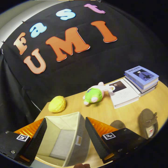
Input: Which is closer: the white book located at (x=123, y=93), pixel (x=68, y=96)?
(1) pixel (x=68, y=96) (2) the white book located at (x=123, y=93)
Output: 2
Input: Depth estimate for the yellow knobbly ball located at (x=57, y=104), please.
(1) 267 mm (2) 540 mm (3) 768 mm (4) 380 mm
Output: 2
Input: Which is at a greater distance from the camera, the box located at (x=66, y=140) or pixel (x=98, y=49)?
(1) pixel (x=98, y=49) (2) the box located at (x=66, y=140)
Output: 1
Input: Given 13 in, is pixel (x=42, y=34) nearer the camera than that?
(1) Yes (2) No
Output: 2
